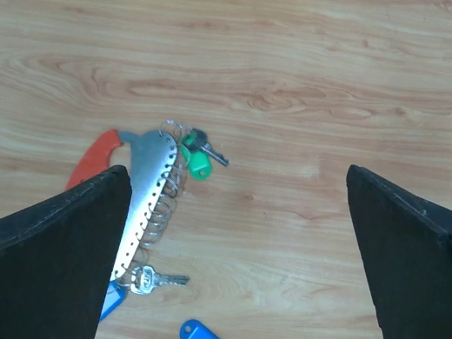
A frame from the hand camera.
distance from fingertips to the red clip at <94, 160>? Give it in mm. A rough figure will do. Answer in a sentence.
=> The distance separating the red clip at <94, 160> from the fingertips is 263 millimeters.
